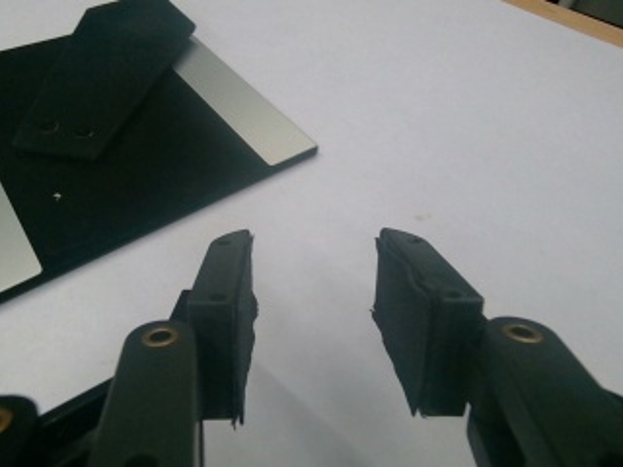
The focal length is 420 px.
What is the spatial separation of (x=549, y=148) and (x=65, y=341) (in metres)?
0.253

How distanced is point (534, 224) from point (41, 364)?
210mm

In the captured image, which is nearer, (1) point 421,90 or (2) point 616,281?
(2) point 616,281

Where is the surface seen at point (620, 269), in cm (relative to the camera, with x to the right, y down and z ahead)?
(13.6, 1.6, 19.7)

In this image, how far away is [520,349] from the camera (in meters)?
0.065

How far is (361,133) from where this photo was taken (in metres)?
0.225

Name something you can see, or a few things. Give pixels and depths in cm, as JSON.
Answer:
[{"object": "narrow black bar", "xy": [108, 72], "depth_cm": 21.8}, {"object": "plate", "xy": [90, 164], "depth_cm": 18.2}]

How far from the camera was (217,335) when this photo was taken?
7.0cm

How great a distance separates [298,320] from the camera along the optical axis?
154 mm

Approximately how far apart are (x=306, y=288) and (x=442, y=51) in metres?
0.210

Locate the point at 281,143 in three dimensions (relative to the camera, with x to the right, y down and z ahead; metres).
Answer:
(-0.015, -0.045, 0.210)

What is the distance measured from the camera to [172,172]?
18.7 centimetres

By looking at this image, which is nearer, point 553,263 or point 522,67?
point 553,263

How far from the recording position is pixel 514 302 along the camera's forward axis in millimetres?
176

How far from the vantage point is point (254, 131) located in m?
0.213

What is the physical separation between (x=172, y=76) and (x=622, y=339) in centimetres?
24.3

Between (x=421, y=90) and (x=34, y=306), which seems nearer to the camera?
(x=34, y=306)

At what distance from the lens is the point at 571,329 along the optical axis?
0.567ft
